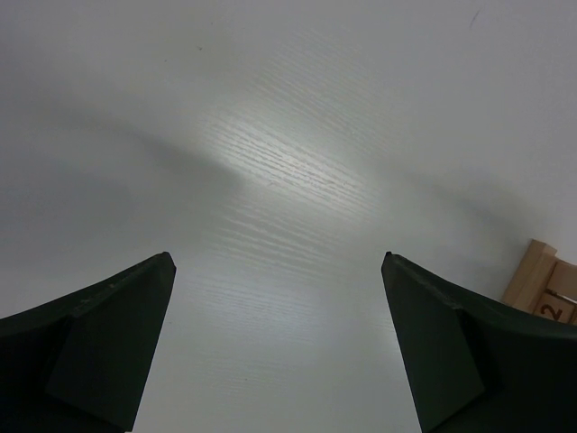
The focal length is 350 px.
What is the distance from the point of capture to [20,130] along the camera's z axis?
0.607 feet

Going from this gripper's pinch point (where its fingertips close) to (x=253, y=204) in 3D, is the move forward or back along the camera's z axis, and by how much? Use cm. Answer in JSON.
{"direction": "forward", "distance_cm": 9.6}

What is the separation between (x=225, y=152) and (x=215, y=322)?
0.124m

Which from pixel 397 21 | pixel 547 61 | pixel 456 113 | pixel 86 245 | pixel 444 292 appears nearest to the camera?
pixel 444 292

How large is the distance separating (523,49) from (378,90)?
0.148m

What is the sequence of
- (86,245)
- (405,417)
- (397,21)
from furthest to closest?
(405,417) > (397,21) > (86,245)

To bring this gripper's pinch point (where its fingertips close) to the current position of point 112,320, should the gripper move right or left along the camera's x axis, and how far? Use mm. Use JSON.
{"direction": "left", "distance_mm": 44}

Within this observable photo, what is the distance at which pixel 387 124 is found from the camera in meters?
0.268

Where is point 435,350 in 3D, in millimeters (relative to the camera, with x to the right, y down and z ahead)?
(39, 36, 94)

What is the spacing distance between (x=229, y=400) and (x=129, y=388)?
20.0 centimetres

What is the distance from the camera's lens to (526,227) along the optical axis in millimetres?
365

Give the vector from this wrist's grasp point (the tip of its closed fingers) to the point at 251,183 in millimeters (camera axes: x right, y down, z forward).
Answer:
(-20, -41, 92)

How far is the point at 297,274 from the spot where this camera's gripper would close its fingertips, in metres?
0.129

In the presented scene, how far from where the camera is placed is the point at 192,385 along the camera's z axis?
0.876 feet

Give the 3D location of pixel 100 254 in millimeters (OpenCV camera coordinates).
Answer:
(-118, 23, 217)

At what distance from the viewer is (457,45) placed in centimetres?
27.2

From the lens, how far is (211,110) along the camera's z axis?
21.8 centimetres

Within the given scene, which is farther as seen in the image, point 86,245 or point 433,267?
point 433,267

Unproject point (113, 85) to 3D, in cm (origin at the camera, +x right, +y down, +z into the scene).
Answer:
(-10.0, -7.3, 19.5)

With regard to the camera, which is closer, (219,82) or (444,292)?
(444,292)

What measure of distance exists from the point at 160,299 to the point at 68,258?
114 millimetres

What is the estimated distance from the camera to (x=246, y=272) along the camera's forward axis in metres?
0.258

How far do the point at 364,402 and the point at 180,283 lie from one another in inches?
8.93

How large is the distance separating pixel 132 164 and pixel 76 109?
4.0 centimetres

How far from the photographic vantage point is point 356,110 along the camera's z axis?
10.03 inches

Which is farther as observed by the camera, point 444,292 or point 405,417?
point 405,417

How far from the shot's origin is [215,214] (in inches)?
9.33
